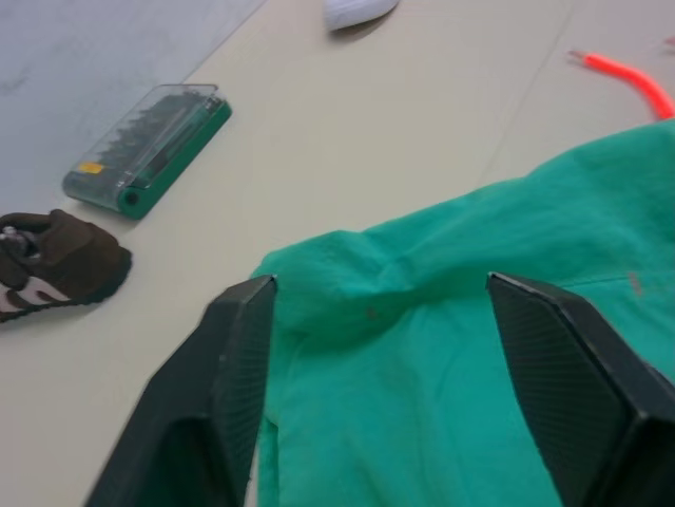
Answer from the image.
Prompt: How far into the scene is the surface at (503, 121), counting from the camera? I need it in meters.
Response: Its depth is about 0.274 meters.

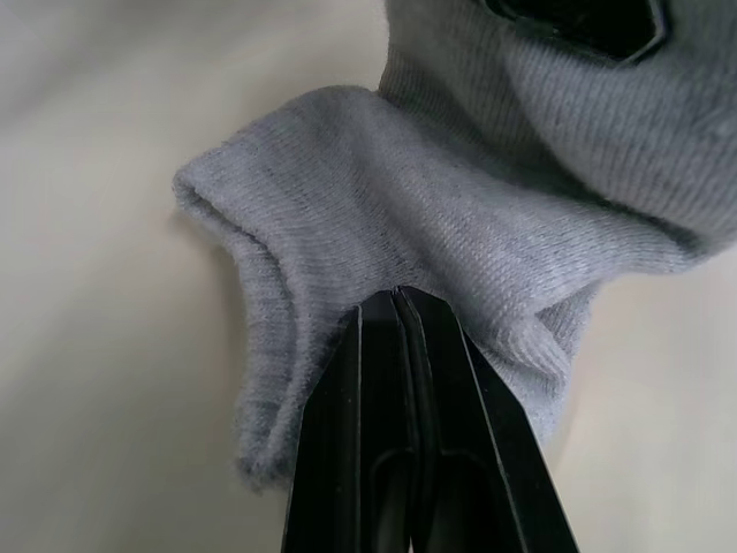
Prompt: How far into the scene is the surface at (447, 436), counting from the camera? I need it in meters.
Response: Its depth is about 0.058 meters.

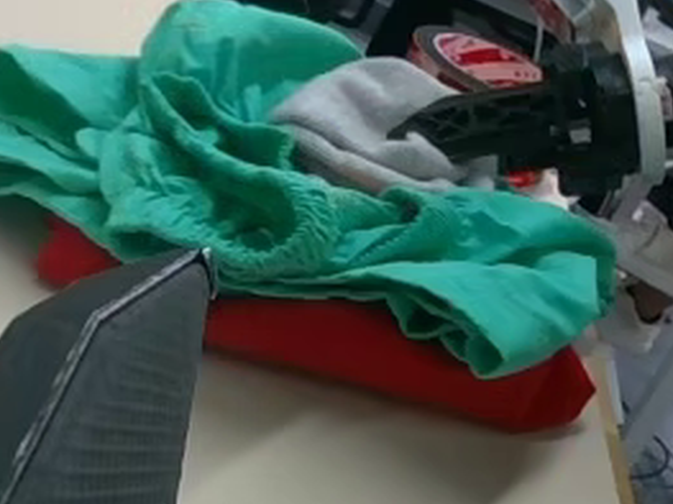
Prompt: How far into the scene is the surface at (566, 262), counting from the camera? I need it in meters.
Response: Its depth is about 0.355 meters.

